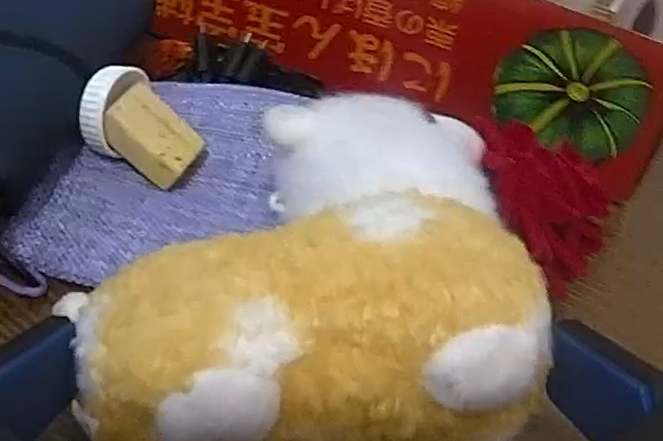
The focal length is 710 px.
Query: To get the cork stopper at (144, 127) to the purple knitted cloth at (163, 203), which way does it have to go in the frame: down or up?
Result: down
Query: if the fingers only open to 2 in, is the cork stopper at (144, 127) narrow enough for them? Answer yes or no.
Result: Yes
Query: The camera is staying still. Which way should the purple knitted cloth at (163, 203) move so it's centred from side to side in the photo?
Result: right
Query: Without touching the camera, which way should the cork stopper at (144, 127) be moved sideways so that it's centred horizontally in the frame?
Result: right
